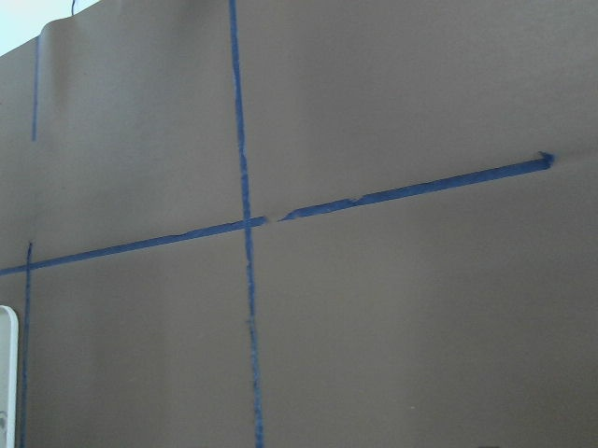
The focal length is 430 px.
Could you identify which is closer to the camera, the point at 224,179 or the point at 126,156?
the point at 224,179

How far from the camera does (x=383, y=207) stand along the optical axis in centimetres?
42.6

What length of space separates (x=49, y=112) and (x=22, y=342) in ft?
1.185

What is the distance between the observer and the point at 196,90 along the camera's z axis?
55.9 cm

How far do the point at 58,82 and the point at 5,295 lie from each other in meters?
0.350

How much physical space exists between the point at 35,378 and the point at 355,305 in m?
0.500

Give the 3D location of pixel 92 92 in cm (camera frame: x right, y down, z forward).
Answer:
(-31.4, -19.7, 65.4)

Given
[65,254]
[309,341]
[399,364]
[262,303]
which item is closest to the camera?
[399,364]

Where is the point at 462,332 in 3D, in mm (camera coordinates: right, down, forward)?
(142, 97, 379)

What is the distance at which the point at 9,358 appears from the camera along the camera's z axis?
642 millimetres

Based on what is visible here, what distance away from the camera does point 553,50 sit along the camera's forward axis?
377 millimetres

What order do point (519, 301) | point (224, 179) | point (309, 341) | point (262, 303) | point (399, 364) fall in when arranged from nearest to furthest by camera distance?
point (519, 301) → point (399, 364) → point (309, 341) → point (262, 303) → point (224, 179)

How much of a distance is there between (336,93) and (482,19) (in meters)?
0.155

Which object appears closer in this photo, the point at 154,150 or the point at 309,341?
the point at 309,341

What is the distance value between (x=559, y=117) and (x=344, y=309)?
258 mm

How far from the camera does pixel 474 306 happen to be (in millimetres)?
378

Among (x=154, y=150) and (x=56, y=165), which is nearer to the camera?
(x=154, y=150)

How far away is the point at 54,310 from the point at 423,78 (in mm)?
581

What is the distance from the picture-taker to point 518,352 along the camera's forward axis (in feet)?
1.175

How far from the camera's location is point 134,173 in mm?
589

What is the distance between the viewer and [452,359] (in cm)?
37.9

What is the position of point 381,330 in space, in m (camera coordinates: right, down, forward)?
(0.077, 0.103, 0.411)

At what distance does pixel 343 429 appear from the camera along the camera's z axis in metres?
0.413
